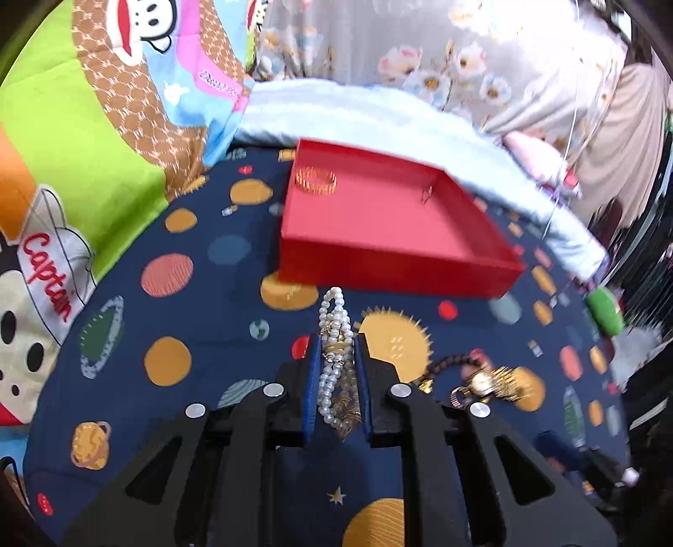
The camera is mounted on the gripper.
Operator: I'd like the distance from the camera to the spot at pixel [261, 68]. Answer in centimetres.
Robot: Estimated at 84.3 cm.
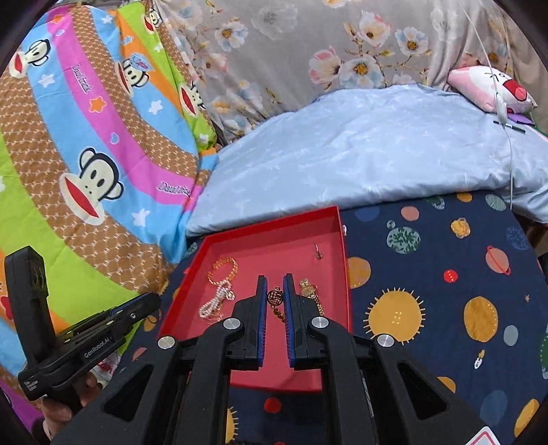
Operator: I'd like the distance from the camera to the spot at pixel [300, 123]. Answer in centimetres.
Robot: Estimated at 81.6 cm.
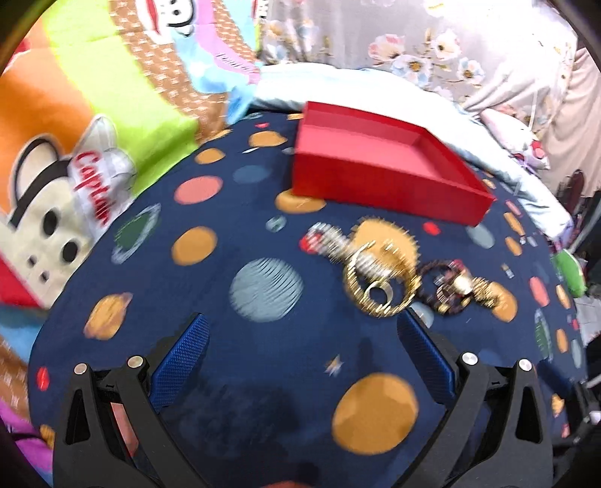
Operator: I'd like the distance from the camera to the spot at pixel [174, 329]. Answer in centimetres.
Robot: Estimated at 12.5 cm.
